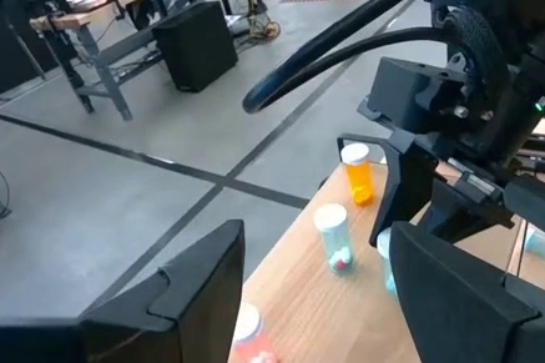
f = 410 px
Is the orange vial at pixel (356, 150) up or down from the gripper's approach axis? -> down
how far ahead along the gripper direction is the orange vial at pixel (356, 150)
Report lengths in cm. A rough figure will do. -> 27 cm
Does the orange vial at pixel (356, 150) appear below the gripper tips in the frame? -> no
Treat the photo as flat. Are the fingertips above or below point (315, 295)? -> above
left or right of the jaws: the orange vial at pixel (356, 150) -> right
